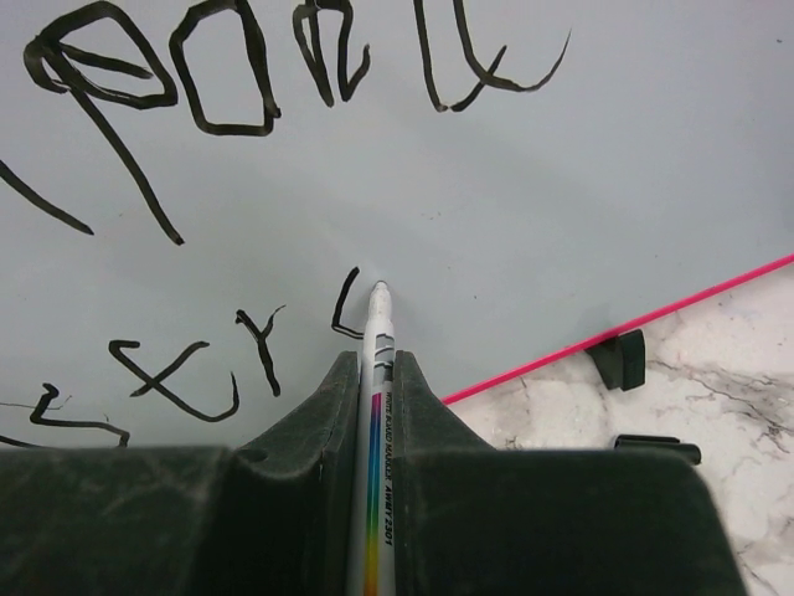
Question: Does the black clip located at 618,356 fit in 1.2 centimetres of space side to side?
1) Yes
2) No
Answer: 2

Question: What distance separates the black clip located at 618,356 from the whiteboard located at 530,220?
1) 9.2 centimetres
2) 13.5 centimetres
Answer: 1

Question: What's the z-distance of the black clip located at 618,356 from the camera?
1) 45.4 centimetres
2) 86.3 centimetres
3) 163.8 centimetres
4) 23.9 centimetres
Answer: 4

Question: How far is the whiteboard located at 530,220 from where the picture was taken?
1) 126.2 centimetres
2) 68.0 centimetres
3) 36.7 centimetres
4) 19.8 centimetres
Answer: 4

